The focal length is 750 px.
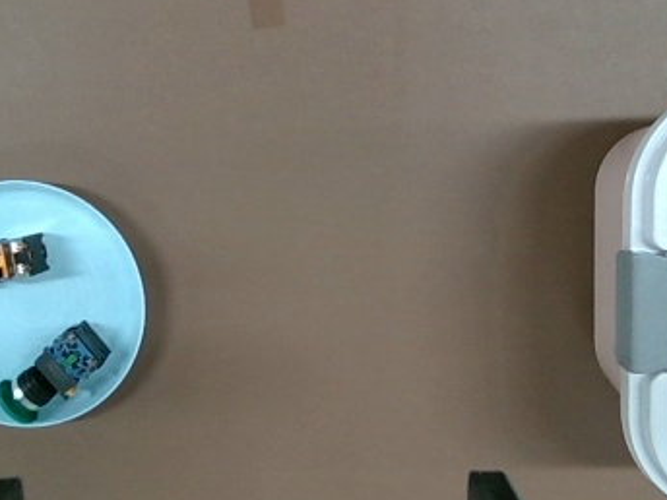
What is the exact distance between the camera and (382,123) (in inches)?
21.24

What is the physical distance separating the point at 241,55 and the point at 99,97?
0.109 m

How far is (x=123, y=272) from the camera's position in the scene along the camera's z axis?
0.554m

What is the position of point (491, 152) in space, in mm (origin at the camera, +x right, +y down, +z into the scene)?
(113, -71, 542)

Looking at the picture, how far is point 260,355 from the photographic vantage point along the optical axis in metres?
0.569

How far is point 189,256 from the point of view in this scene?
21.94 inches

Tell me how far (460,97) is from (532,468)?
0.282 metres

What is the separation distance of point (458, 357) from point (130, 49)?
13.01 inches

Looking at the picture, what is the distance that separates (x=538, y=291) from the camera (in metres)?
0.559

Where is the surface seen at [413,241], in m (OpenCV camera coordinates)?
(0.058, -0.007, 0.554)

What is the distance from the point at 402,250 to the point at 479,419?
0.462 feet

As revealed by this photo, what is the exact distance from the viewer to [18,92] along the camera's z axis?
538mm

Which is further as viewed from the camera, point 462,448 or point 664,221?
point 462,448

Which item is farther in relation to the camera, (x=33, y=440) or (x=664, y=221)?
(x=33, y=440)

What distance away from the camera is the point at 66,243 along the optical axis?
0.554 m

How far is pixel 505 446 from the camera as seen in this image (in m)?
0.579

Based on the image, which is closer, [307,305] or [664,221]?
[664,221]

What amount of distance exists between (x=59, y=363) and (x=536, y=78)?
398 millimetres

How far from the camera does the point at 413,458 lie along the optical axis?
581 millimetres

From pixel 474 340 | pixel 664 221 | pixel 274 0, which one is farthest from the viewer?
pixel 474 340

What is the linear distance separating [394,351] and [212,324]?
0.138 m

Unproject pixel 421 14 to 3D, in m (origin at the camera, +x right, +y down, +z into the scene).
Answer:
(0.062, -0.167, 0.527)

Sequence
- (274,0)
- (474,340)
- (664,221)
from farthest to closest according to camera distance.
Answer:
(474,340) → (274,0) → (664,221)
